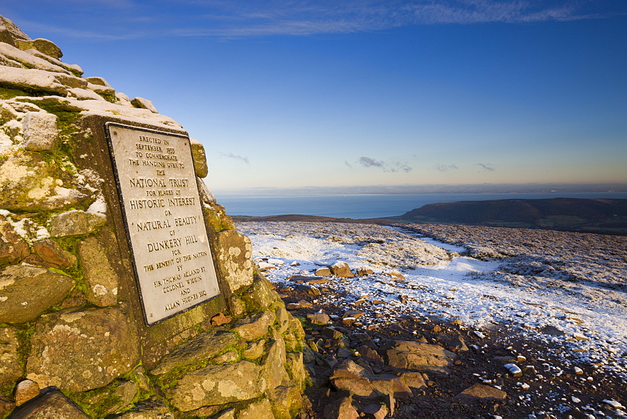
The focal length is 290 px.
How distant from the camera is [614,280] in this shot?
41.2 ft

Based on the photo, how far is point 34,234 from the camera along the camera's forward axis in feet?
9.52

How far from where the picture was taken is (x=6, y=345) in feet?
8.40

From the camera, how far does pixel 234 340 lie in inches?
153

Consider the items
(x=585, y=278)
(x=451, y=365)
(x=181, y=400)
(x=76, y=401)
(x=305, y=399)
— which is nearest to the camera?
(x=76, y=401)

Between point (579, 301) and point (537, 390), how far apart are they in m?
7.50

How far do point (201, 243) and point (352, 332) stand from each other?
14.6 feet

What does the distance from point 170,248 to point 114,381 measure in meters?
1.47

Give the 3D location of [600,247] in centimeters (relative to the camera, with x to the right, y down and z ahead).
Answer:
(2089, 276, 2141)

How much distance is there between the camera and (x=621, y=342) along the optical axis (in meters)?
7.01

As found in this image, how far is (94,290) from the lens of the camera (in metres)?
3.06

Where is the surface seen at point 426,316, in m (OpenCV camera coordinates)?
(3.21, 3.03, 8.34)

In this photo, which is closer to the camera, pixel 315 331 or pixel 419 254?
pixel 315 331

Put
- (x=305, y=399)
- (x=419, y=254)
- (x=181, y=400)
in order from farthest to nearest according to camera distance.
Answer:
(x=419, y=254) > (x=305, y=399) > (x=181, y=400)

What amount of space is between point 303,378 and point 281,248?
12.0 metres

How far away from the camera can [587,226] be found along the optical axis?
7119cm

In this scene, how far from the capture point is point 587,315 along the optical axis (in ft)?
29.0

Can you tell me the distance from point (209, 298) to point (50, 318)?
170cm

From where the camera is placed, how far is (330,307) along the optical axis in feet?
28.5

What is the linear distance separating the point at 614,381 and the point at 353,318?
514 centimetres

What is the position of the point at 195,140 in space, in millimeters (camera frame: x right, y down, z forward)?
(-1884, -1100, 4711)

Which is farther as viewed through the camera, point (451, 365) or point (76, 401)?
point (451, 365)
